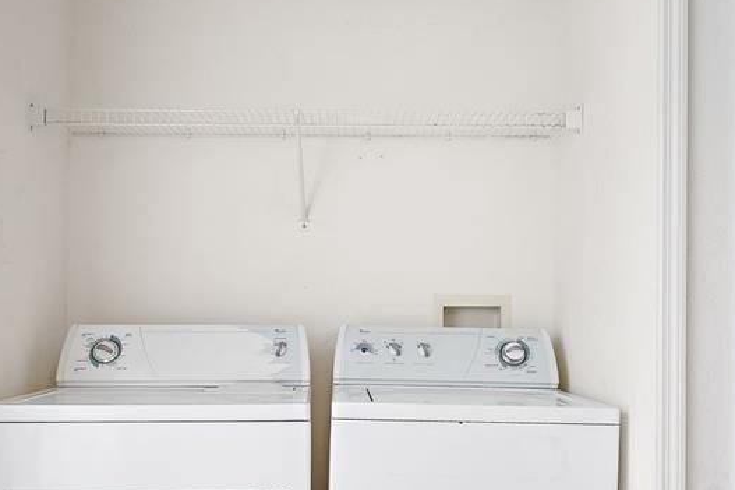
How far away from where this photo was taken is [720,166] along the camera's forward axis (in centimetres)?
172

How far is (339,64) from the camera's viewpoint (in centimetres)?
261

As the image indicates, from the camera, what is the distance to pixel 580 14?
236cm

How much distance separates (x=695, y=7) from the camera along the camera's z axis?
1.74 metres

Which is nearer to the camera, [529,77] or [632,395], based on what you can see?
[632,395]

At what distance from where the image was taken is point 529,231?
8.49ft

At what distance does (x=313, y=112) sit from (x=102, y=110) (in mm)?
580

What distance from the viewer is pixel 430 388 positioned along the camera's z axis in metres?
2.28

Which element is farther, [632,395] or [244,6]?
[244,6]

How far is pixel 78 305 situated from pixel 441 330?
1.04 meters

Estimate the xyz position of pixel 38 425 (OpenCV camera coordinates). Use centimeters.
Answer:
(-67, 37, 178)

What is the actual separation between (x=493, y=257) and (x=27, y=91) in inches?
52.4

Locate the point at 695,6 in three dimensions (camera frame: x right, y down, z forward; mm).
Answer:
(630, -454, 1743)

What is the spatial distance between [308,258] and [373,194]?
0.26 metres

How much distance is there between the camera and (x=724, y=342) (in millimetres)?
1692

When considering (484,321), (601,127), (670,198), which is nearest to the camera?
(670,198)

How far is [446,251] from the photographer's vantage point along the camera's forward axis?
8.48ft

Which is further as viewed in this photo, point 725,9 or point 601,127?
point 601,127

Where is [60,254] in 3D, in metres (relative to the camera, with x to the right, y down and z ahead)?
(-0.86, 0.03, 2.49)

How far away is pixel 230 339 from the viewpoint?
2.31 meters

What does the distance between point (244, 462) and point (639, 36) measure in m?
1.20

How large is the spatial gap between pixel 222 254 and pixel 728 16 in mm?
1466

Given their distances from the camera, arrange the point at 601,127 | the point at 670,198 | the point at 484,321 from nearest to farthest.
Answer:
the point at 670,198
the point at 601,127
the point at 484,321
